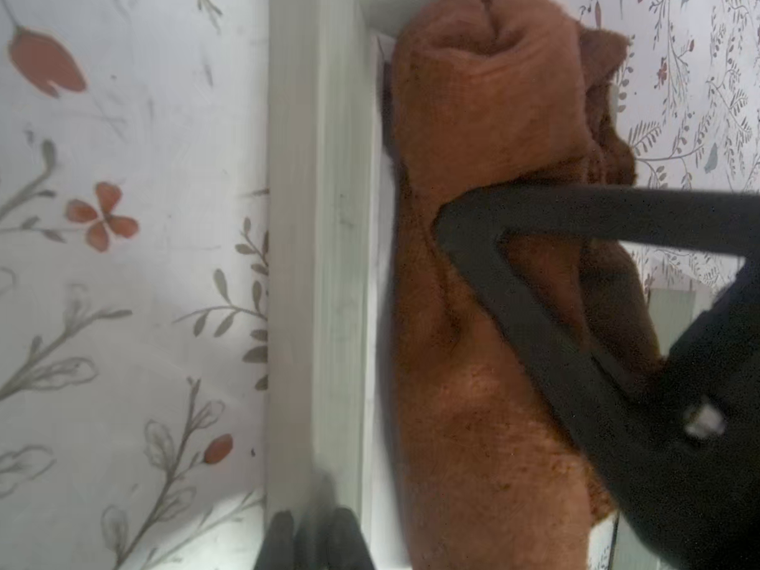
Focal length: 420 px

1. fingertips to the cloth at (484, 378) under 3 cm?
No.
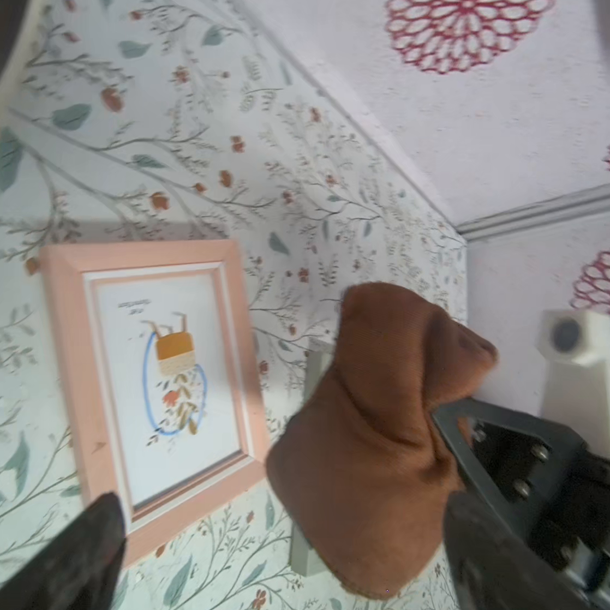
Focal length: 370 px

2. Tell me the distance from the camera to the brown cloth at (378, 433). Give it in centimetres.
18.9
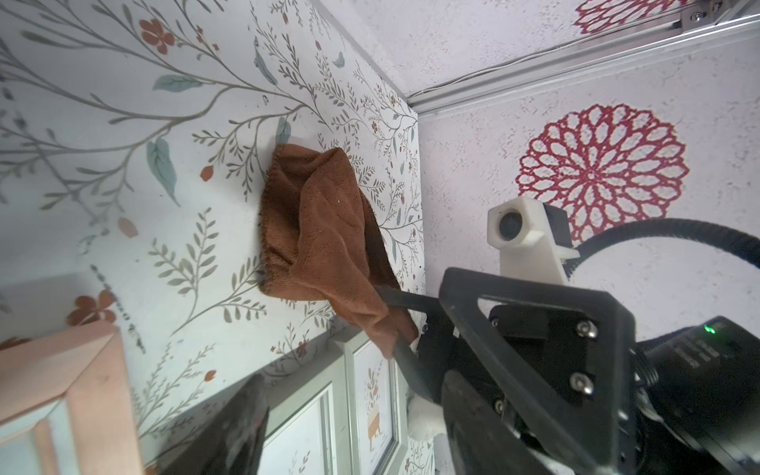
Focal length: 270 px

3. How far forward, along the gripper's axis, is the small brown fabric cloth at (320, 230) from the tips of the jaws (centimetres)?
9.7
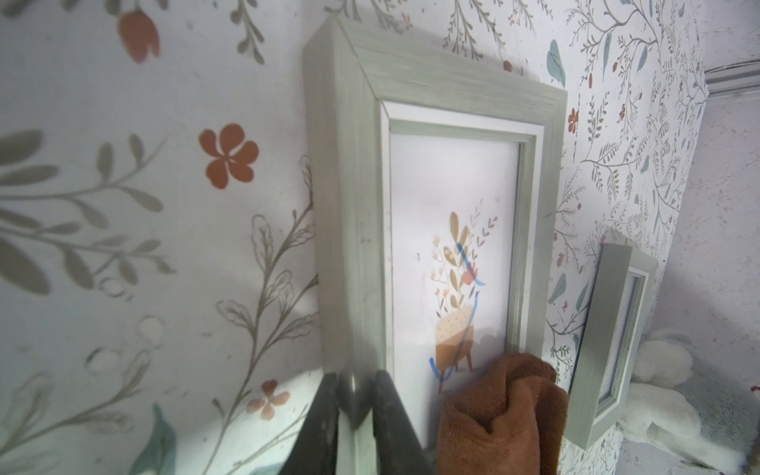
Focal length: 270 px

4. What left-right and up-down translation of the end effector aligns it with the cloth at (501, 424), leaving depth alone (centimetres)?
6.7 to the right and 4.5 down
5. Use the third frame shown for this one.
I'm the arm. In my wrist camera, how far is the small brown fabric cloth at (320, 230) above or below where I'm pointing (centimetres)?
1.1 up
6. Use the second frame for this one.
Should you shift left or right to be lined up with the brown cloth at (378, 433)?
right
